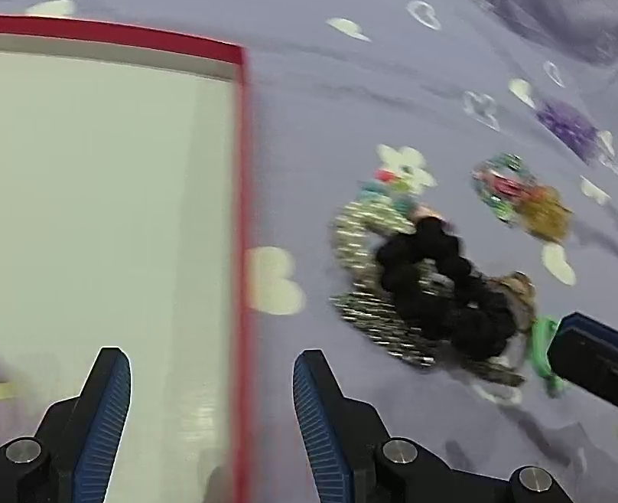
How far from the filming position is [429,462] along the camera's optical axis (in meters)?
0.078

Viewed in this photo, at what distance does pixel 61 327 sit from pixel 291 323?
0.342 ft

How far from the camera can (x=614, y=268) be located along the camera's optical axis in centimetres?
37.1

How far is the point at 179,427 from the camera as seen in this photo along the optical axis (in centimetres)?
17.4

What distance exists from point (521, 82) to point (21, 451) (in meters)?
0.585

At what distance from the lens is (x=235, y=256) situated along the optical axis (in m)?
0.216

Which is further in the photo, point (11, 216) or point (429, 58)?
point (429, 58)

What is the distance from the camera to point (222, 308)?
21.1 centimetres

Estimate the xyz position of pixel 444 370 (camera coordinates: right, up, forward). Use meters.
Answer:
(0.074, -0.062, 0.238)

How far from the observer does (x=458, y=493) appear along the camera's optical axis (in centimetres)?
7.1

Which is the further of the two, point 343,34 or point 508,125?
point 508,125

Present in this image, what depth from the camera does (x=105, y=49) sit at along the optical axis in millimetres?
276

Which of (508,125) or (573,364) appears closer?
(573,364)

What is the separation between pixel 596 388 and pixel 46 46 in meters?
0.360

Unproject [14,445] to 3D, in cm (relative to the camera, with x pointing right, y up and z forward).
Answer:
(-5.1, -3.6, 6.7)

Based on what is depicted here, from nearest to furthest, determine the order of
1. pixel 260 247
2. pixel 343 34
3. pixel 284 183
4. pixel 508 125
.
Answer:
pixel 260 247
pixel 284 183
pixel 343 34
pixel 508 125

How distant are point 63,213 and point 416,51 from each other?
0.348 metres

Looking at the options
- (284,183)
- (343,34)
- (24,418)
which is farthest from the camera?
(343,34)

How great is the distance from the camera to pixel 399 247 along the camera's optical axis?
0.778 ft

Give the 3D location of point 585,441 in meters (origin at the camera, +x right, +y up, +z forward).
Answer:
(0.177, -0.114, 0.239)

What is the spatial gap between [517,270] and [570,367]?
0.169 metres

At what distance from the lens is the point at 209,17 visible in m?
0.330

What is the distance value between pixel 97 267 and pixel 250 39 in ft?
0.734
